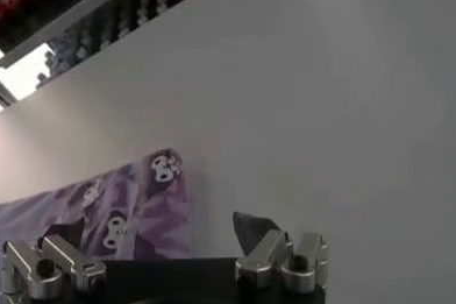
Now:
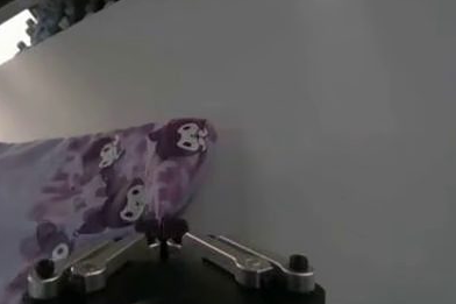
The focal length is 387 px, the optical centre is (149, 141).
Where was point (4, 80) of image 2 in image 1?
[34, 109]
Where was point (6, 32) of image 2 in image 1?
[26, 65]
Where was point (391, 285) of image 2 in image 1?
[428, 267]
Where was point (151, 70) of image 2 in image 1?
[177, 89]
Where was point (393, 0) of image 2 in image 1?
[403, 7]
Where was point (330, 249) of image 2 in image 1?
[366, 239]
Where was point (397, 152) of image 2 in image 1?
[421, 145]
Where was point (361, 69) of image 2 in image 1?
[379, 72]
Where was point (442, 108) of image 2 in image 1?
out of view
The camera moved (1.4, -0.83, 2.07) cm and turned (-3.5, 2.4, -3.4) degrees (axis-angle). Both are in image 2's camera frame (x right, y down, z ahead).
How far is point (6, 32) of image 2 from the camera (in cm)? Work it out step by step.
In image 1: (26, 65)
Lens distortion: small
Corrected for the turn = (26, 65) rotated by (3.5, -2.4, 3.4) degrees = (12, 31)
Shift in x = 12 - 6 = 6 px, too small to triangulate
Depth by eye ≈ 200.7 cm
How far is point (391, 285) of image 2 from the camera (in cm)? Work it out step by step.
In image 1: (428, 267)
Lens distortion: small
Corrected for the turn = (428, 267) rotated by (3.5, -2.4, 3.4) degrees = (392, 253)
Shift in y = 253 - 285 = -32 px
Pixels from centre = 253 - 141 = 112 px
Depth = (focal length × move down - pixels from centre × move ahead) / shift = (387 × (-0.83) - 112 × 2.07) / (-32) = (-321.21 - 231.84) / (-32) = -553.05 / (-32) = 17.3 cm
